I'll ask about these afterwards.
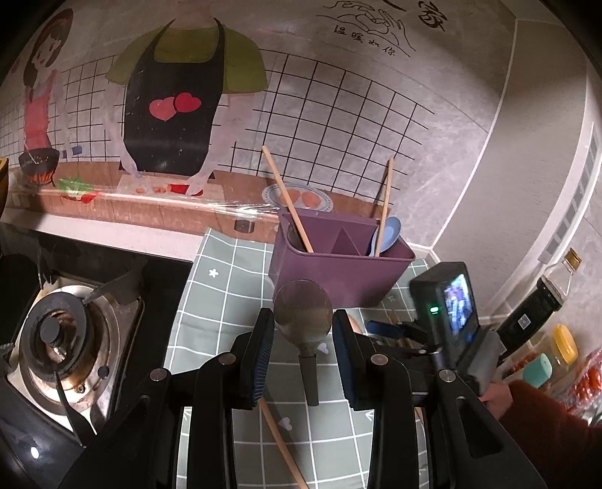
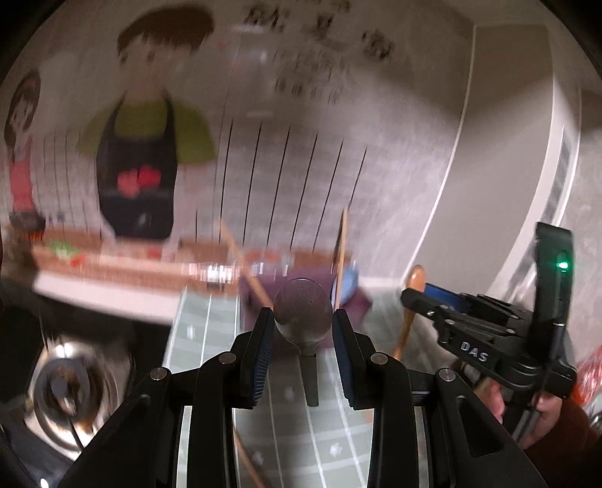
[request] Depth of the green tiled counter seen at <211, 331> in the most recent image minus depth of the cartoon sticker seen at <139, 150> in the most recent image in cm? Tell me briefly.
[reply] That's about 8.2 cm.
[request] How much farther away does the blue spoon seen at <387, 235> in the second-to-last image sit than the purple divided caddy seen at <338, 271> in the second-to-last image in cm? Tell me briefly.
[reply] Estimated 6.7 cm.
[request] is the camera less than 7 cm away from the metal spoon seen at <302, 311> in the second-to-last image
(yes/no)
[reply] no
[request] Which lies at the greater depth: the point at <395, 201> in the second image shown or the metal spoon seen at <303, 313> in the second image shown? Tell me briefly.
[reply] the point at <395, 201> in the second image shown
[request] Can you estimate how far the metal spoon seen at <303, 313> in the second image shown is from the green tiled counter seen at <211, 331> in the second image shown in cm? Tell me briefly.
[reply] I'd say 27.9 cm.
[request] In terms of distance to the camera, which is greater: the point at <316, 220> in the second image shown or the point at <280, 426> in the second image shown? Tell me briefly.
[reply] Probably the point at <316, 220> in the second image shown.
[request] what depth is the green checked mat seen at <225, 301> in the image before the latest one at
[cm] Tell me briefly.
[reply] That's 28.8 cm.
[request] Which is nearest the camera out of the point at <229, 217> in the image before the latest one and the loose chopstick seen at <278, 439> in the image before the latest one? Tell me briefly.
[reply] The loose chopstick seen at <278, 439> in the image before the latest one, I think.
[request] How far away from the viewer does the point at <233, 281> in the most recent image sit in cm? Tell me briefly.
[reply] Maybe 39.9 cm.
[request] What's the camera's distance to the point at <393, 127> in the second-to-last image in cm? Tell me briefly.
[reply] It's roughly 29.8 cm from the lens.
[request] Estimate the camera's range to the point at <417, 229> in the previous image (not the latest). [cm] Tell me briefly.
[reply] The point at <417, 229> in the previous image (not the latest) sits about 42.6 cm away.
